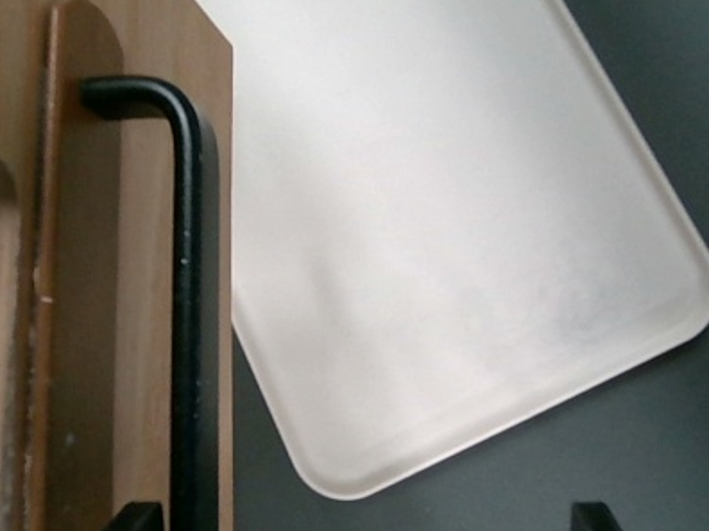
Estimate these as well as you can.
[INFO] lens-to-surface at (507, 426) distance: 39.7cm.
[INFO] the surface at (507, 426) ↔ the thin black handle at (192, 385) distance: 28.8cm.
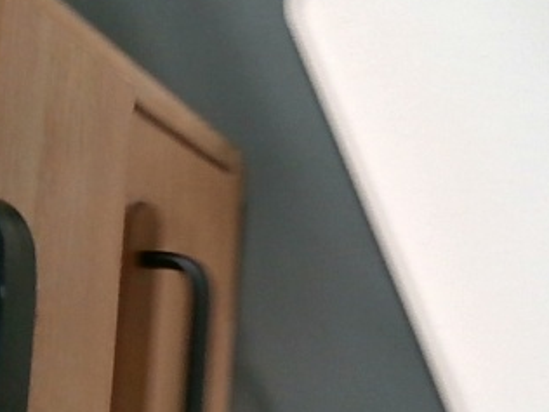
[INFO] lens-to-surface at (117, 398) distance: 25.0cm.
[INFO] the surface at (190, 96) ↔ the surface at (379, 129) distance: 12.3cm.
